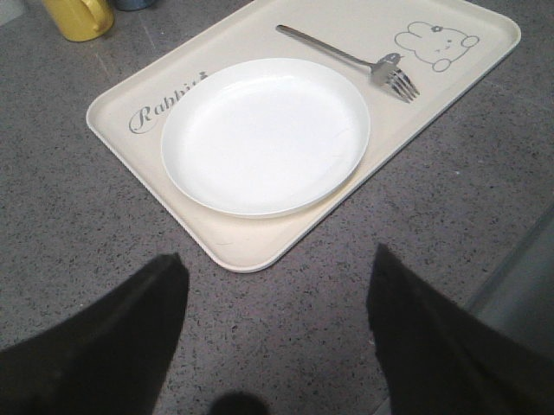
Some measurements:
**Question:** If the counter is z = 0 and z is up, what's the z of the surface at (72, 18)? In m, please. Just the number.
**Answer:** 0.032

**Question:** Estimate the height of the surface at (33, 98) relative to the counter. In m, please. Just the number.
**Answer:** 0.000

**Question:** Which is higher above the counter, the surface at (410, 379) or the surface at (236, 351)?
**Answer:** surface at (410, 379)

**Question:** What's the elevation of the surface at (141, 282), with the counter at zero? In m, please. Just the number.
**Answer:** 0.203

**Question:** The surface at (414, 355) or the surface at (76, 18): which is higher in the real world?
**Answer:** surface at (414, 355)

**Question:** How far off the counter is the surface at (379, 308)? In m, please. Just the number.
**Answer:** 0.178

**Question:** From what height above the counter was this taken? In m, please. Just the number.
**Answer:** 0.288

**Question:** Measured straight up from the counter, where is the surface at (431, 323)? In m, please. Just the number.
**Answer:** 0.201

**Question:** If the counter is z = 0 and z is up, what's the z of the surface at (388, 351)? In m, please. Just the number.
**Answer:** 0.179

